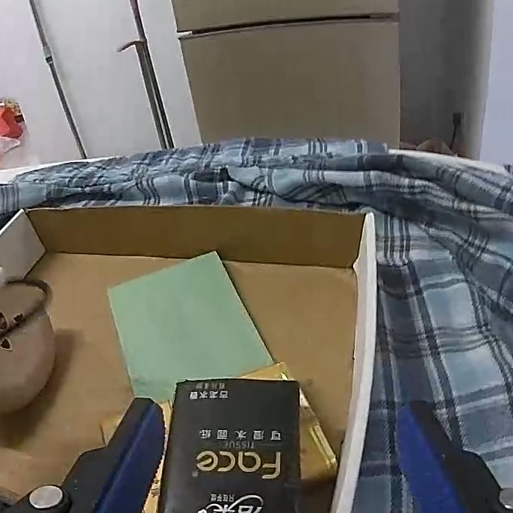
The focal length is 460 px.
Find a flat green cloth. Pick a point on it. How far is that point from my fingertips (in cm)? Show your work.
Where the fingertips would meet: at (278, 415), depth: about 12.9 cm
Flat green cloth: at (192, 325), depth: about 23.8 cm
Ahead = object depth - fingertip depth = 23.8 - 12.9 = 10.9 cm
Right of the fingertips: about -4.4 cm
Down from the fingertips: about -1.8 cm
Distance = sqrt(ahead^2 + right^2 + down^2) = sqrt(10.9^2 + (-4.4)^2 + (-1.8)^2) = 11.9 cm
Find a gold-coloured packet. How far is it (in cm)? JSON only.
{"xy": [319, 448], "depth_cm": 17.0}
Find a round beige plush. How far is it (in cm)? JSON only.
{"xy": [13, 358], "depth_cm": 20.6}
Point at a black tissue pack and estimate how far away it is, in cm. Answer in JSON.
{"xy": [233, 470], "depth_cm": 14.2}
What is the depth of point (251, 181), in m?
0.342
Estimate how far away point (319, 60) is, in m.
0.978
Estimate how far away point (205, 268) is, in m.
0.264
